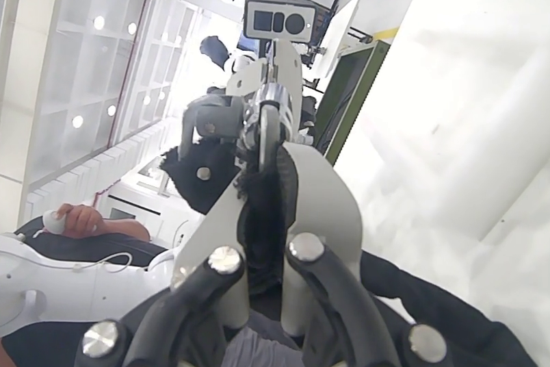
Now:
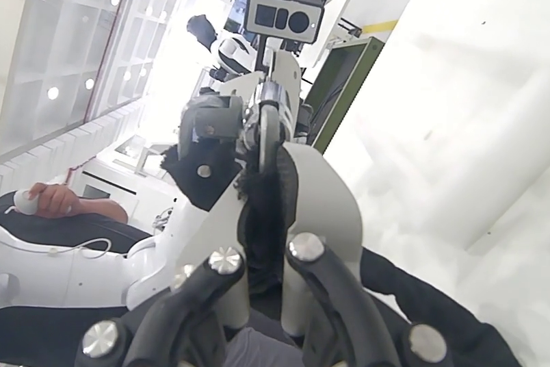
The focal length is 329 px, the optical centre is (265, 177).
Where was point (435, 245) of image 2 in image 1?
[448, 240]
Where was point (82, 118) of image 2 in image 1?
[106, 144]
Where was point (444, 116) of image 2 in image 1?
[449, 108]
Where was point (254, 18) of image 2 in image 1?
[252, 24]
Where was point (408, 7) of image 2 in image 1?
[410, 7]
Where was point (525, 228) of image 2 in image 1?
[537, 213]
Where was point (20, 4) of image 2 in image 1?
[43, 39]
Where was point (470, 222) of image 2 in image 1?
[479, 212]
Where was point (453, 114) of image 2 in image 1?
[457, 105]
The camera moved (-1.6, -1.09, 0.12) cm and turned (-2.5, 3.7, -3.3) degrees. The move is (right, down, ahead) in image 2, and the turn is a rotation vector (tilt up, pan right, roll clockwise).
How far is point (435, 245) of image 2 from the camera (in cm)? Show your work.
Same point in image 1: (448, 240)
Lens distortion: small
With the camera's turn undone = (448, 240) rotated by (2.5, -3.7, 3.3) degrees = (417, 233)
Shift in x = 417 - 435 = -18 px
Pixels from centre = 417 - 265 = 152 px
Depth = (focal length * move right - pixels from centre * move ahead) / shift = (329 * (-1.6) - 152 * 0.12) / (-18) = (-526.4 - 18.24) / (-18) = -544.64 / (-18) = 30.3 cm
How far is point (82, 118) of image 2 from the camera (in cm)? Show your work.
Same point in image 1: (106, 144)
Lens distortion: small
With the camera's turn undone = (106, 144) rotated by (2.5, -3.7, 3.3) degrees = (81, 118)
Shift in x = 81 - 82 = -1 px, too small to triangulate
Depth by eye ~ 567.1 cm
